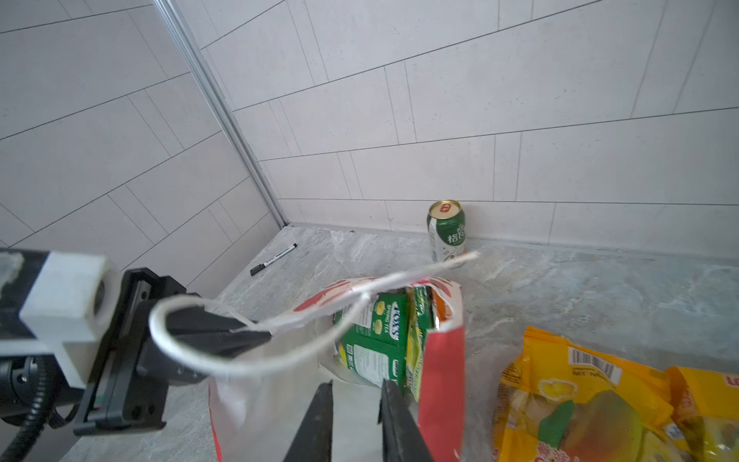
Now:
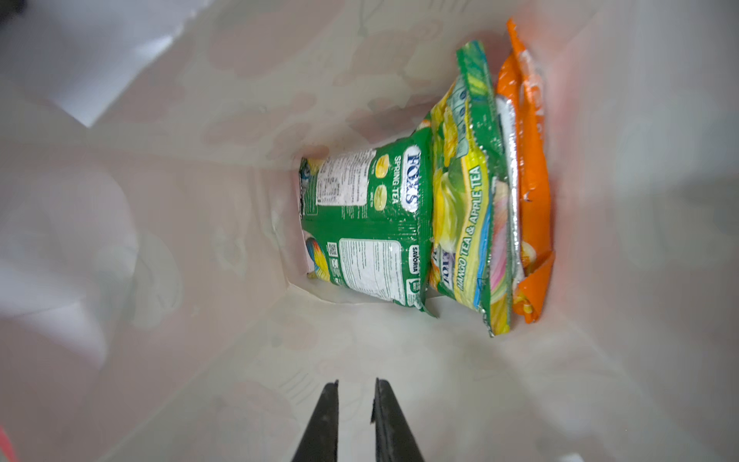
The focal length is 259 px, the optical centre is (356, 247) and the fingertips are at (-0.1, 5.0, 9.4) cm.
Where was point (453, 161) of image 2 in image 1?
[415, 322]
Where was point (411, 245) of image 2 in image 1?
[394, 359]
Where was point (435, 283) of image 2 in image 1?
[406, 386]
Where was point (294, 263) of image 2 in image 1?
[325, 352]
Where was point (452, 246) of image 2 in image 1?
[412, 369]
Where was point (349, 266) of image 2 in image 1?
[358, 363]
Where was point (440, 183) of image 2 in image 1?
[410, 333]
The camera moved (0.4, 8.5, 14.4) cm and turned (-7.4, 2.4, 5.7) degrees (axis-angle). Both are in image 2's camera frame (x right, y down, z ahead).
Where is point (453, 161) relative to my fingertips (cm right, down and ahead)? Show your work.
Match in image 1: (415, 322)
Lens distortion: small, but non-square pixels can throw off triangulation
Depth by eye ≈ 15.4 cm
Right of the camera ≈ 5.8 cm
Down from the camera ≈ -4.8 cm
Offset = (right, down, depth) − fingertips = (5.8, -4.8, 15.4) − (-0.1, 5.0, 9.4) = (5.9, -9.8, 6.0) cm
Between the fingers? no
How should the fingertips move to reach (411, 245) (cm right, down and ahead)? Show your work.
Match in image 1: (394, 359)
Lens distortion: small, but non-square pixels can throw off triangulation
Depth by eye ≈ 19.4 cm
Right of the camera = (x − centre x) × depth ÷ focal length = (411 − 356) × 19.4 ÷ 259 = 4.1 cm
Down from the camera = (y − centre y) × depth ÷ focal length = (245 − 247) × 19.4 ÷ 259 = -0.1 cm
Offset = (right, down, depth) − fingertips = (4.1, -0.1, 19.4) − (-0.1, 5.0, 9.4) = (4.2, -5.1, 10.0) cm
Between the fingers? no
